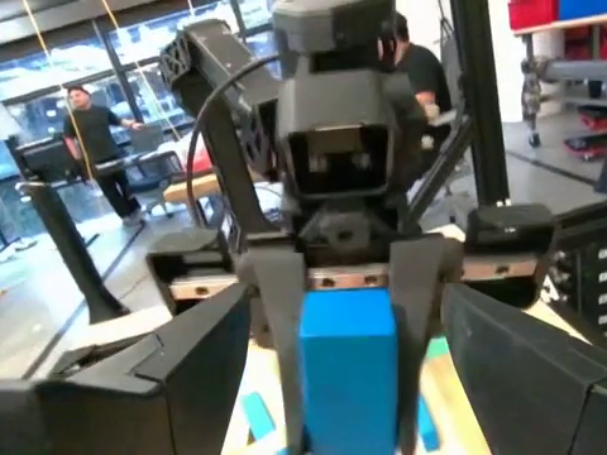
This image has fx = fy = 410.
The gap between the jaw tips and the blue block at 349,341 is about 16 millimeters.
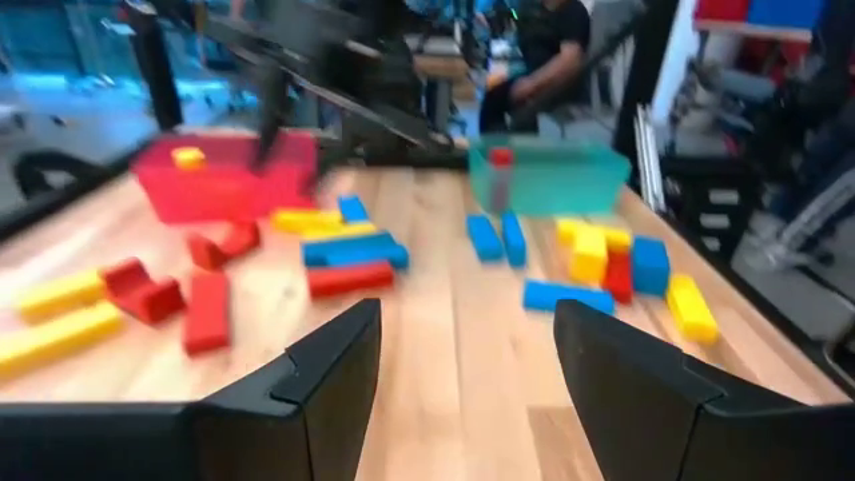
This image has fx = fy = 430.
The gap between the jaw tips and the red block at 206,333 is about 270 millimeters.
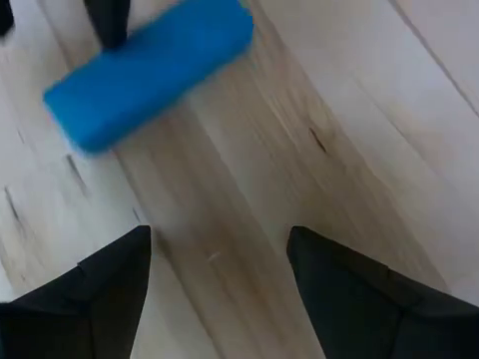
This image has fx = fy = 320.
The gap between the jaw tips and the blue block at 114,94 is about 62 millimeters.
